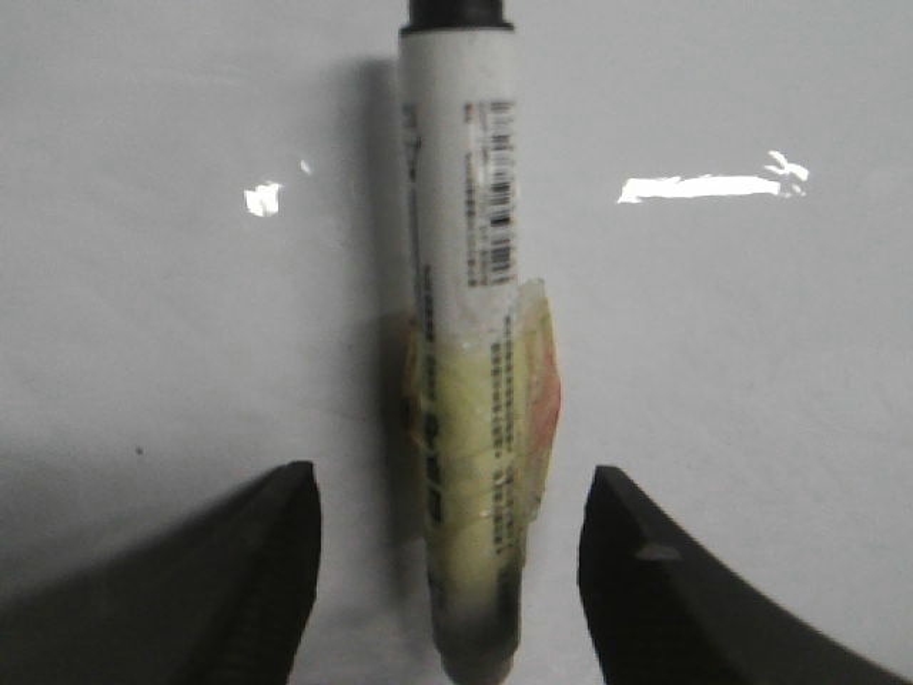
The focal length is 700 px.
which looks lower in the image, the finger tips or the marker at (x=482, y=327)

The finger tips are lower in the image.

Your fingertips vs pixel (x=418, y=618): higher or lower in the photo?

In the photo, the fingertips appear higher than pixel (x=418, y=618).

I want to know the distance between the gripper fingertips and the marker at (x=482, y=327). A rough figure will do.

Looks like 4 centimetres.

